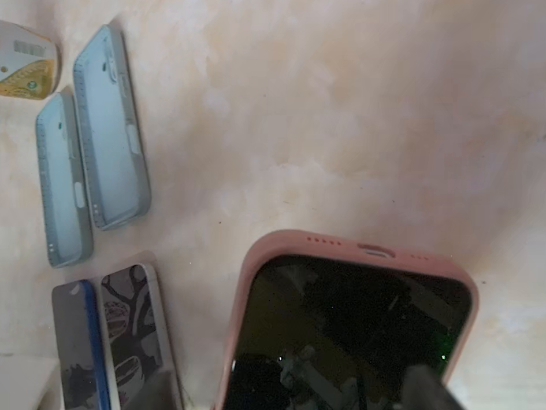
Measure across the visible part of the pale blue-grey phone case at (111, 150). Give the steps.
Physical span: about 15.4 cm
Edges: (94, 35), (123, 223)
Apparent span = sqrt((123 - 94)^2 + (223 - 35)^2) = 190 px
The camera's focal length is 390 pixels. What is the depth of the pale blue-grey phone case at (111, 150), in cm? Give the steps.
Depth = focal length * physical span / apparent span = 390 * 15.4 / 190 = 31.6 cm
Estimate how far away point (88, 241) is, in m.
0.342
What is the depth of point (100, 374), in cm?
32.0
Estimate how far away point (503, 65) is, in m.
0.152
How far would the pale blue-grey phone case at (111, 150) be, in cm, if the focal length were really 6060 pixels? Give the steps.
Depth = focal length * physical span / apparent span = 6060 * 15.4 / 190 = 491.2 cm
